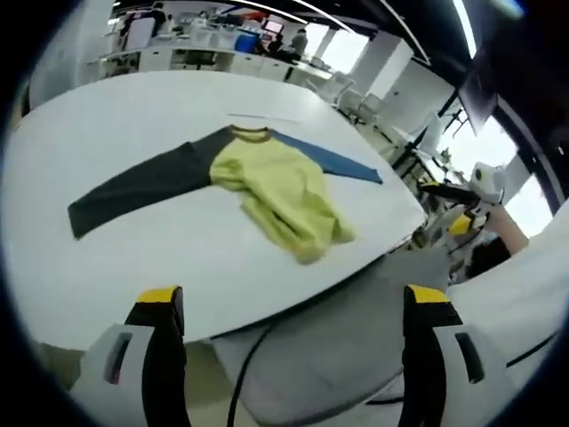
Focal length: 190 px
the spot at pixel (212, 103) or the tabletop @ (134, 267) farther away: The spot at pixel (212, 103).
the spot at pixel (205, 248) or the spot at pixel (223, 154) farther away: The spot at pixel (223, 154).
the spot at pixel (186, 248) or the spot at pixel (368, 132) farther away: The spot at pixel (368, 132).
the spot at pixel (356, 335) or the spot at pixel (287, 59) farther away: The spot at pixel (287, 59).
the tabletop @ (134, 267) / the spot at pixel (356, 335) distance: 38.1 cm.
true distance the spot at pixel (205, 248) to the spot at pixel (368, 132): 455.6 cm.
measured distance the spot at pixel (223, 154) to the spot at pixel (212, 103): 31.6 cm.
